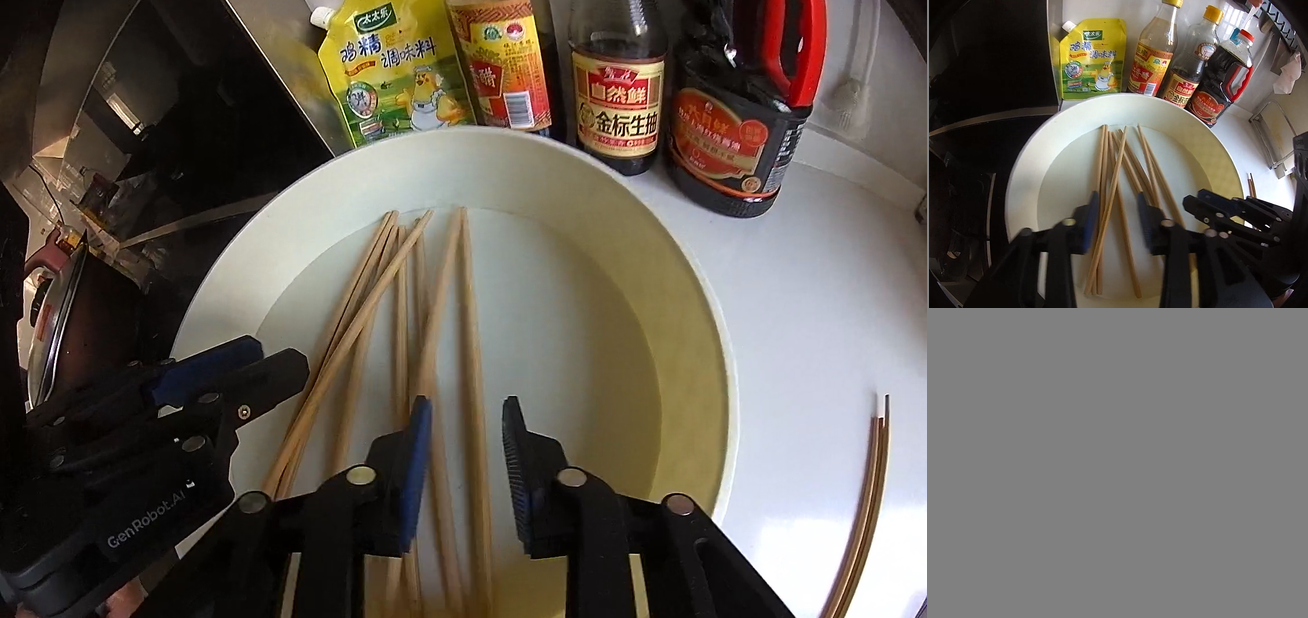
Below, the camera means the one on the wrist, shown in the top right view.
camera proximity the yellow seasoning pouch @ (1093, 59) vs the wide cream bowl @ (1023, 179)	the wide cream bowl
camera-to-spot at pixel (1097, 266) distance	13.1 cm
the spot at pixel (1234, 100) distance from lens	20.9 cm
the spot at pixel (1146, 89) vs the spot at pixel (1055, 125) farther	the spot at pixel (1146, 89)
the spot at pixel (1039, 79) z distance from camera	19.2 cm
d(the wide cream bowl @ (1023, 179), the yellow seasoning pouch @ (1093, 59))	23.5 cm
